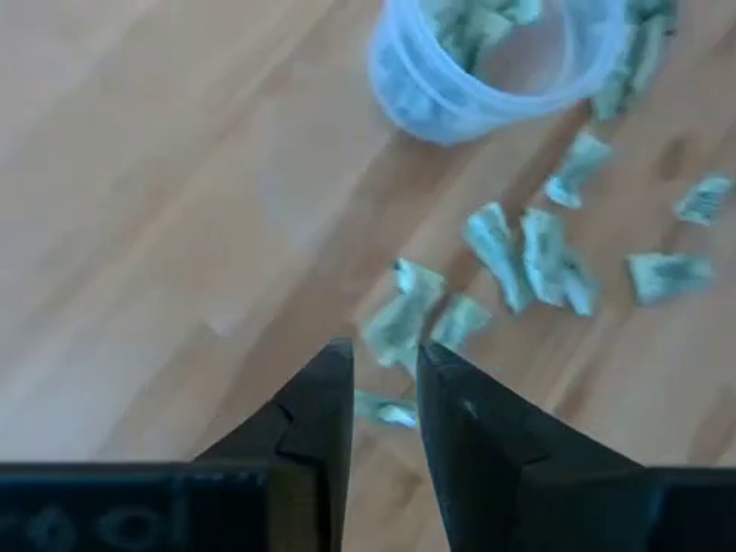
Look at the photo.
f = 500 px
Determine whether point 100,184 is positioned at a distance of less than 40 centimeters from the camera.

Yes

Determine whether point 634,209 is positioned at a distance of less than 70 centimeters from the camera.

Yes

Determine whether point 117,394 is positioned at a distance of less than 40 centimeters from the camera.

Yes

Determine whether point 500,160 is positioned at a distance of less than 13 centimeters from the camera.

No

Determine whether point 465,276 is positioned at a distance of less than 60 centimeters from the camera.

Yes

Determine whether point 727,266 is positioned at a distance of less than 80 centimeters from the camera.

Yes

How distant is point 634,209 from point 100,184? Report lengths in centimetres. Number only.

31.4

